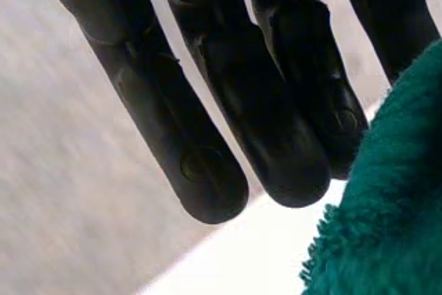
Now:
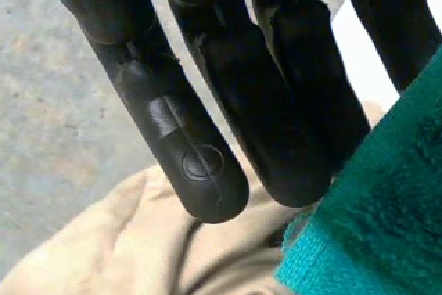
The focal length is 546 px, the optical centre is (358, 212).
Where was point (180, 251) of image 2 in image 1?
out of view
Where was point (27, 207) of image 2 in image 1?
out of view
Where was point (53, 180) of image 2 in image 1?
out of view
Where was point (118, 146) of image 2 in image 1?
[28, 250]
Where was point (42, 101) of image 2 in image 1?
out of view
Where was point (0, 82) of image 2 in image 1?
out of view
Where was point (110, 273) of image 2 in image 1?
out of view
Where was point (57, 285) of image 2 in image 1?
out of view
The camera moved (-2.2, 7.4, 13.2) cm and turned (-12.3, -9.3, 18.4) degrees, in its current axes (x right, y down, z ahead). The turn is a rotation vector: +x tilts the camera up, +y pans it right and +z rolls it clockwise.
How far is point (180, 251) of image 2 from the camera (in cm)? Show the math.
Match in image 1: out of view, so can't triangulate
Depth by eye ~ 21.8 cm
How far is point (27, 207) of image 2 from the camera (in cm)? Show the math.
Match in image 1: out of view, so can't triangulate
Depth by eye ~ 52.6 cm
